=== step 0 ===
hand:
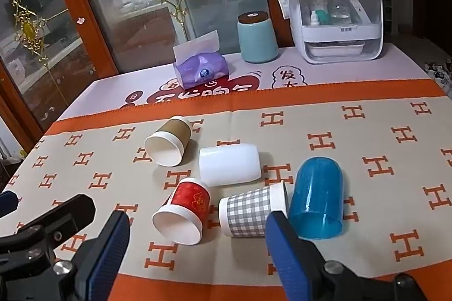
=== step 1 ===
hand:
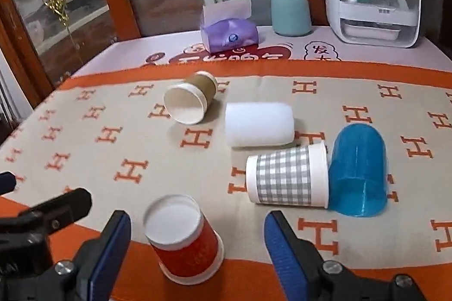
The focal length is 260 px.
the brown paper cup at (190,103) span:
9.6 cm.
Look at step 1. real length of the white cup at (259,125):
9.1 cm.
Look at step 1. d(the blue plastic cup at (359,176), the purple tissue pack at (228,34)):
51.5 cm.
